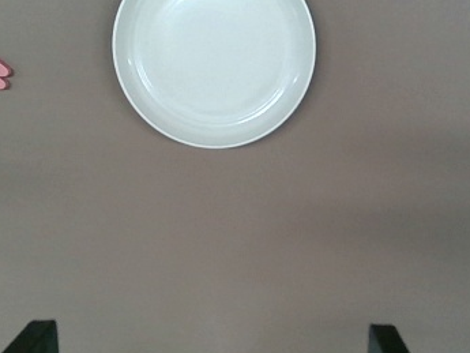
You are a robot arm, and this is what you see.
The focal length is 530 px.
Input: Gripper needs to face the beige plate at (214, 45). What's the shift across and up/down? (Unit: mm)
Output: left: 24 mm; up: 115 mm
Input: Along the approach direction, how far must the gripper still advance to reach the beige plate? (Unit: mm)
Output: ~385 mm
